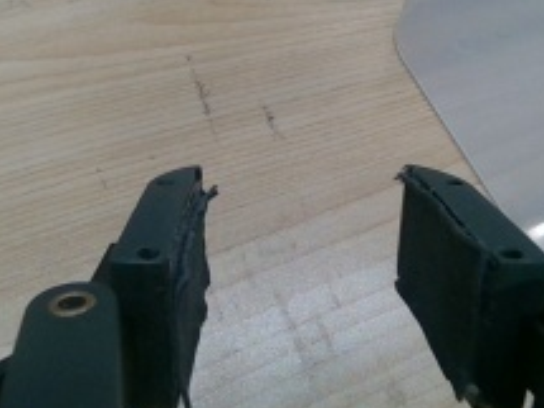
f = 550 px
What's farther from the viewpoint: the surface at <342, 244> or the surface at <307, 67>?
The surface at <307, 67>
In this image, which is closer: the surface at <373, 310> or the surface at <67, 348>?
The surface at <67, 348>
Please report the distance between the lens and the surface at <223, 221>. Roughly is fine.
18 cm
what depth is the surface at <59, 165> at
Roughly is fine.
19 cm
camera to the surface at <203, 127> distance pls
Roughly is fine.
20 cm
